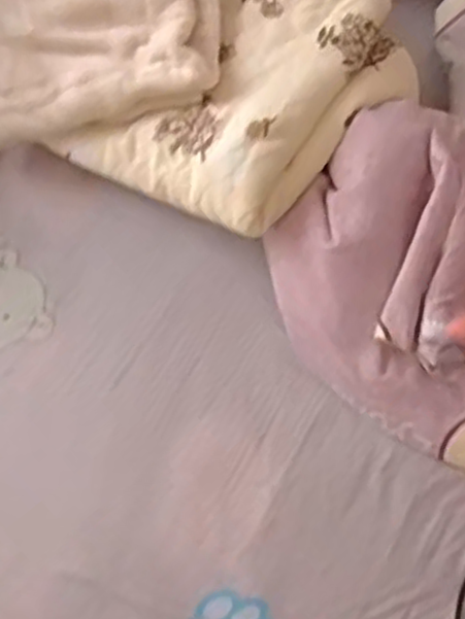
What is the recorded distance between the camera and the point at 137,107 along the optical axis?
73.8 cm

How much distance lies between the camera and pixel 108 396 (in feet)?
2.539

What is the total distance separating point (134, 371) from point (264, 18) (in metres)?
0.374

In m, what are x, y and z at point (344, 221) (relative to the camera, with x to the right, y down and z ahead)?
(0.102, -0.079, 0.684)

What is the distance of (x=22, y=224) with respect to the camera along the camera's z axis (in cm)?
82.2

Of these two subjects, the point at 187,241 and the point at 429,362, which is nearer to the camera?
the point at 429,362

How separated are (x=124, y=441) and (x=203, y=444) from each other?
0.078m

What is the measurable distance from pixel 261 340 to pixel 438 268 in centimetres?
19.9

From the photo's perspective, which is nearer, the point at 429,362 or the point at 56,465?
the point at 429,362

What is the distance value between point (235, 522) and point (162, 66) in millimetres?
440

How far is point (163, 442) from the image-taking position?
76.4 centimetres

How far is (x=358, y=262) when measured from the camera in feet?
2.246

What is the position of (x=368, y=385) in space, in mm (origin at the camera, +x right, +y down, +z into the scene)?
(132, 74, 730)

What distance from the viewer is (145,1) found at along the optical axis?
0.752m

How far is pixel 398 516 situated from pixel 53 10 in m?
0.601

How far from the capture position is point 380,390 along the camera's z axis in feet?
2.386

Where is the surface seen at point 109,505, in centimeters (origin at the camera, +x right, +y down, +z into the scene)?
(-11.7, 19.0, 75.1)

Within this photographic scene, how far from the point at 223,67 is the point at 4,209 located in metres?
0.276

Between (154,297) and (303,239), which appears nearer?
(303,239)

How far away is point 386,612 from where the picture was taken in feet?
2.355

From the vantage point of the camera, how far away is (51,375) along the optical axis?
0.780 metres
